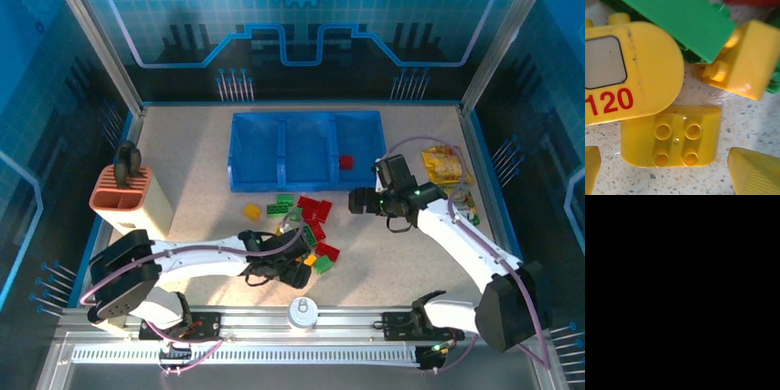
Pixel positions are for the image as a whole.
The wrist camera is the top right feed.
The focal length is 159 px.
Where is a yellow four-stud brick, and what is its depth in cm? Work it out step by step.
Position in the image: (671, 136)
Opposite edges: (621, 137), (718, 135)
Size in the image = √((718 - 621)² + (137 - 135)²) = 97 px
Actual size ≈ 5.7 cm
Distance = focal length · actual size / size in the image = 159 · 5.7 / 97 = 9.3 cm
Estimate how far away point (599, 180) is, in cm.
10.7
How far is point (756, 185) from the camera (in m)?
0.07
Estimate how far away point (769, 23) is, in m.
0.09
